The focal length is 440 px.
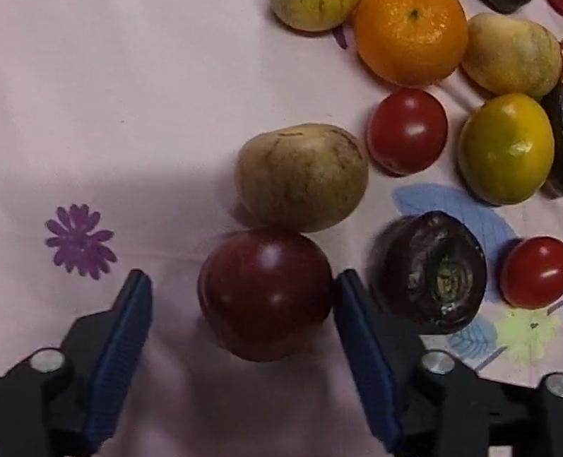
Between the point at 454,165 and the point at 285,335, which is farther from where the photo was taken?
the point at 454,165

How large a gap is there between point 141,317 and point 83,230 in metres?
0.05

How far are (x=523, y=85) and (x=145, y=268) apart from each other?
0.514ft

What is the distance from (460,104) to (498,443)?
0.458ft

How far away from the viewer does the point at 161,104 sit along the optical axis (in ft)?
0.50

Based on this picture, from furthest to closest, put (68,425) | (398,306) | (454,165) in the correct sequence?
1. (454,165)
2. (398,306)
3. (68,425)

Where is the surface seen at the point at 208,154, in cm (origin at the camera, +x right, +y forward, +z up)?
(-2.6, 15.1, 2.6)

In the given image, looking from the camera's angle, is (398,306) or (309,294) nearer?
(309,294)

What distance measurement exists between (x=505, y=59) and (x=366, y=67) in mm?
58

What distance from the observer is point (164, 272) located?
14.1 cm

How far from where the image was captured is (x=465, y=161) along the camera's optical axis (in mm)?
149

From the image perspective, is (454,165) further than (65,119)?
Yes

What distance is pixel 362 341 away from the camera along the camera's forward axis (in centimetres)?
9.5

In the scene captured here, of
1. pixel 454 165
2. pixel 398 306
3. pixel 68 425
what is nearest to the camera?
pixel 68 425

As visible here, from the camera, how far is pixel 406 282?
5.27 inches

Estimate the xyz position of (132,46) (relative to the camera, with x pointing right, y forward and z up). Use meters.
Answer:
(-0.059, 0.154, 0.072)

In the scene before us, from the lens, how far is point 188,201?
147mm

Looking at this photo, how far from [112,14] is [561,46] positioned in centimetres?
20.8

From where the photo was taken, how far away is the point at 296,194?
12.0 centimetres

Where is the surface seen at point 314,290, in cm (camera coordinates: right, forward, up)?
(0.9, 11.8, -1.7)

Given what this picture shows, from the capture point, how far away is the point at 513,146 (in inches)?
5.34

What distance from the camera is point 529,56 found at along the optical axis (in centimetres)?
13.7

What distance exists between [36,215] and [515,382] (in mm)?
195
